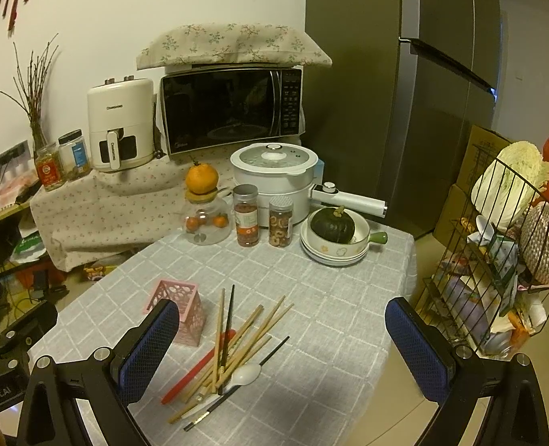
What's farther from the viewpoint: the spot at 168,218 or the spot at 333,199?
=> The spot at 168,218 is further.
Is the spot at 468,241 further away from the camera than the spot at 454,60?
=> No
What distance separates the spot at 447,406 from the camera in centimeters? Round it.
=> Around 4 cm.
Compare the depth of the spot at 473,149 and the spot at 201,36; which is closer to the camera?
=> It looks like the spot at 201,36 is nearer.
